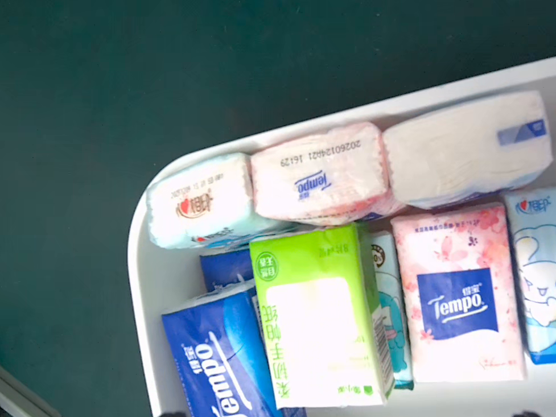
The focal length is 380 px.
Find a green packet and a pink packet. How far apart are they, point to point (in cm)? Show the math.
Green packet: at (329, 359), depth ≈ 16.7 cm
Pink packet: at (451, 246), depth ≈ 17.8 cm
Gap across the image ≈ 7.2 cm
Depth gap = 17.8 - 16.7 = 1.1 cm
Distance = √(gap across the image² + depth gap²) = √(7.2² + 1.1²) = 7.3 cm
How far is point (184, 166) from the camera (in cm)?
17.8
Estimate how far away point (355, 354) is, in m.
0.16
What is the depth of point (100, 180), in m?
0.28
